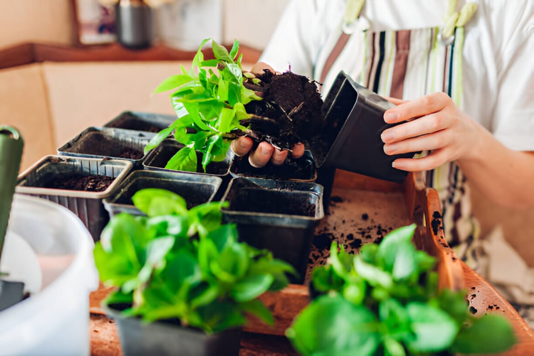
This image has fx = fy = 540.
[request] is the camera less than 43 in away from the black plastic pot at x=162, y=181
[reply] yes
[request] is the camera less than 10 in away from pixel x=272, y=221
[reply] no
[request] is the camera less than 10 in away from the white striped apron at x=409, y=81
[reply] no
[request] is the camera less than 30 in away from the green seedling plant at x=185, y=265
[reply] yes
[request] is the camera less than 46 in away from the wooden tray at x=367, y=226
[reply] yes
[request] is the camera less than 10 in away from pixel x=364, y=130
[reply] no
